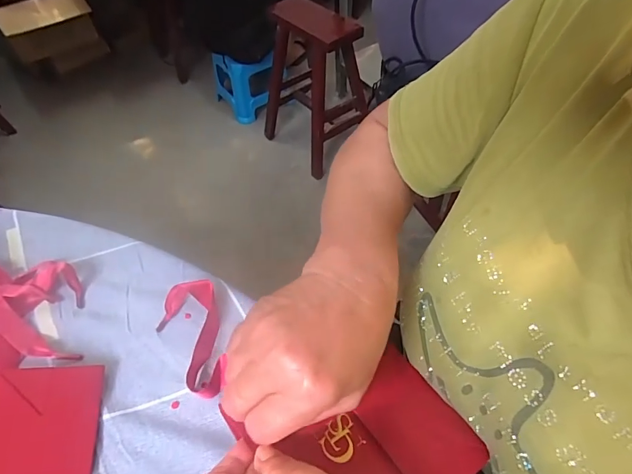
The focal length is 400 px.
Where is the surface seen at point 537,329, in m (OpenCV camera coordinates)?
(0.121, 0.051, 0.220)

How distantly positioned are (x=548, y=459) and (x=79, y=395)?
0.311 m

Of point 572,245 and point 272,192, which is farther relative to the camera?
point 272,192

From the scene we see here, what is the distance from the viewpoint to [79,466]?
276 mm

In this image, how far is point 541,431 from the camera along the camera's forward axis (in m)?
0.223

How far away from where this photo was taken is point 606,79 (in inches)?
7.73

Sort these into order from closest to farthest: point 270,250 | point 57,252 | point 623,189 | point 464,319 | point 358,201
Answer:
point 623,189 → point 464,319 → point 358,201 → point 57,252 → point 270,250

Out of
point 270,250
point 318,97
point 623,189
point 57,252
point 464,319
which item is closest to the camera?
point 623,189

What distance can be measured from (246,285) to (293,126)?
776mm

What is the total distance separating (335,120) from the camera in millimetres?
1591

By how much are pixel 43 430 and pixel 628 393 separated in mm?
350

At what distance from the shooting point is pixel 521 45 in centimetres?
22.9

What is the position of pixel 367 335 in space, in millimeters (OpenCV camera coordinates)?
(29, 55, 224)

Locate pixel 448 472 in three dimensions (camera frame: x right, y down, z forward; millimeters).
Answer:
(84, 149, 254)

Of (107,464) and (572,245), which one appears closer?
(572,245)

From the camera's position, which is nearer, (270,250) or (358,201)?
(358,201)

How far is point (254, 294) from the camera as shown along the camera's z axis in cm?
155.9

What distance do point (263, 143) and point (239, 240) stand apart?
505mm

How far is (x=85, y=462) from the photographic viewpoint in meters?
0.279

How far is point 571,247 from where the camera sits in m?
0.206

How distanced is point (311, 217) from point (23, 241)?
1.295m

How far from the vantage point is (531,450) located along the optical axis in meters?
0.226

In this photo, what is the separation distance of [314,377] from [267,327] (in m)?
0.038
